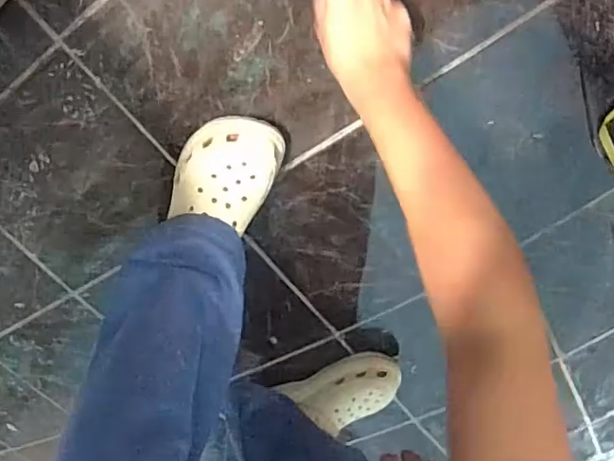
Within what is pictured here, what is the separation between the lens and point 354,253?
828 millimetres

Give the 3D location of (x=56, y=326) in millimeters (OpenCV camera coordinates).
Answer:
(-421, 172, 925)

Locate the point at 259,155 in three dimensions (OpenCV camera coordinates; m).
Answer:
(-0.054, -0.086, 0.668)

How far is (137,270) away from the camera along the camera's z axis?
61.5cm

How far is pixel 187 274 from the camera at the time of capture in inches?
25.53

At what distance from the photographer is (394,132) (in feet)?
1.434

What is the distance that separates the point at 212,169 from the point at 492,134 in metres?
0.358

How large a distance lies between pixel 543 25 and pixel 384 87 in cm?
30.5

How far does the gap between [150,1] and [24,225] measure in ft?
1.314

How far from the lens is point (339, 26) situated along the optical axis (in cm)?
47.1

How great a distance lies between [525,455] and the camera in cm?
30.3

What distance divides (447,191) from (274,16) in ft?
1.098

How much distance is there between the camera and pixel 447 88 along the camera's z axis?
68.4cm

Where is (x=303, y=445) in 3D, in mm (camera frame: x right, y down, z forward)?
(5, 293, 764)

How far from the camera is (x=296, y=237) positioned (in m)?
0.815

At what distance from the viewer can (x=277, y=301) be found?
92.1 cm
